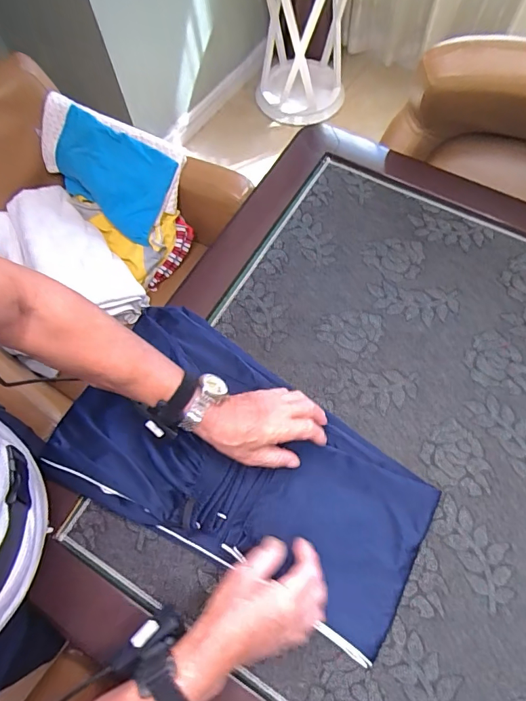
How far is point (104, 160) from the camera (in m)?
0.968
